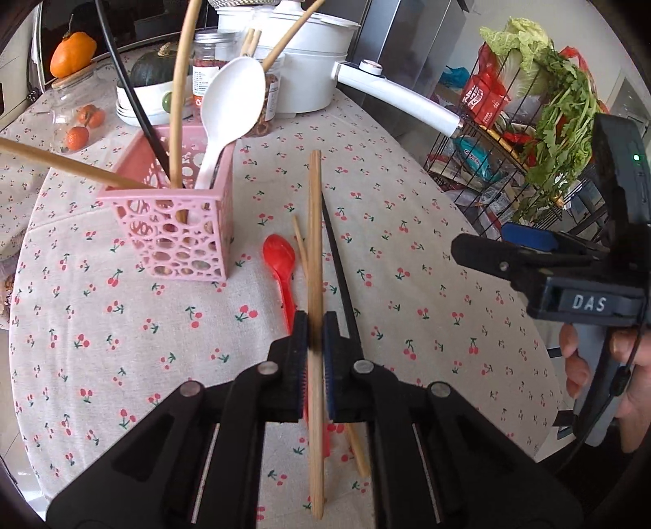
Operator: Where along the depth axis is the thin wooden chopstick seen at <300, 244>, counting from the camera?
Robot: 0.226 meters
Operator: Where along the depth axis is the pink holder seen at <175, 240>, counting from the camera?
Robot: 0.141 meters
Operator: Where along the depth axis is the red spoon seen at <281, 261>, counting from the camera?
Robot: 0.206 meters
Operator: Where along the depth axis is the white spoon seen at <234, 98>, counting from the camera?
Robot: 0.114 meters
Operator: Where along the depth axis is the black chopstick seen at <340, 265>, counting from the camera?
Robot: 0.222 meters
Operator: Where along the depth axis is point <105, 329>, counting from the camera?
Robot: 0.142 meters
